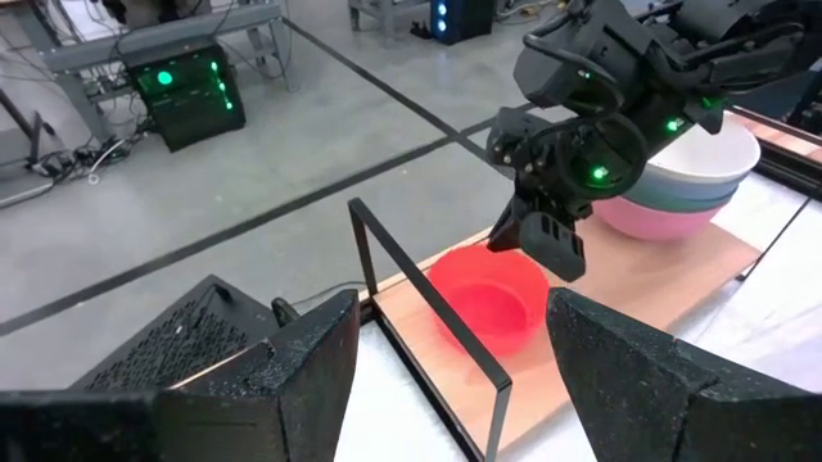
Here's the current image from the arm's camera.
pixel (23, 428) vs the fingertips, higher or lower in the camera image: lower
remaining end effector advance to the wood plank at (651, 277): 31.5 centimeters
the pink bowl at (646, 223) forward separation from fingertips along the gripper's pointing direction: 33.0 centimeters
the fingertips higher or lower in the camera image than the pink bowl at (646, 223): lower
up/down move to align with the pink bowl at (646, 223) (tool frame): 8.7 centimeters down
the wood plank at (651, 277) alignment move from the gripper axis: 24.8 centimeters right, 14.4 centimeters down
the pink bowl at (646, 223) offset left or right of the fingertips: 24.0 centimeters right
